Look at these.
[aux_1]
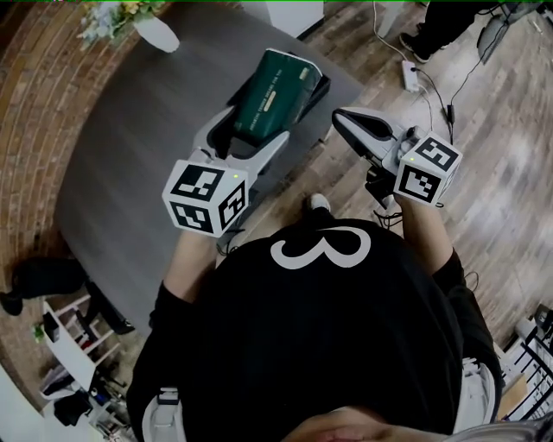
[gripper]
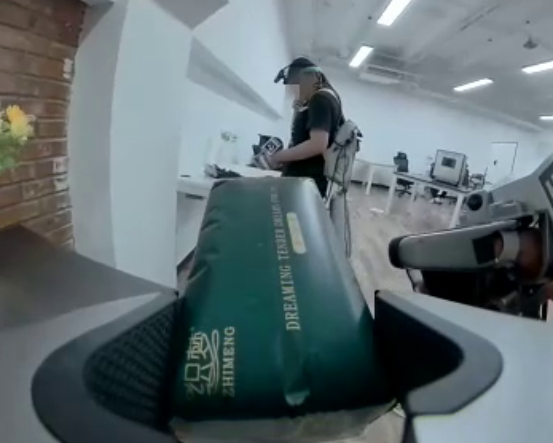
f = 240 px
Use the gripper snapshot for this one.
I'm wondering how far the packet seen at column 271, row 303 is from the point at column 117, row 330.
Close to 6.1 cm.

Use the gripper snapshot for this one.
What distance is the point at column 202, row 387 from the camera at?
I'd estimate 8.0 cm.

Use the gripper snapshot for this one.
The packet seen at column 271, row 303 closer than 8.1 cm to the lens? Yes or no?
no

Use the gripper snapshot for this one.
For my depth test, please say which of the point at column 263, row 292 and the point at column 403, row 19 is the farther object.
That would be the point at column 403, row 19.

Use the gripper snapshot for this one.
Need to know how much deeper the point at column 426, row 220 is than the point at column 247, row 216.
By about 356.4 cm.

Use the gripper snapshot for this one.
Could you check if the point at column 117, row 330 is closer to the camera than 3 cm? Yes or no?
no

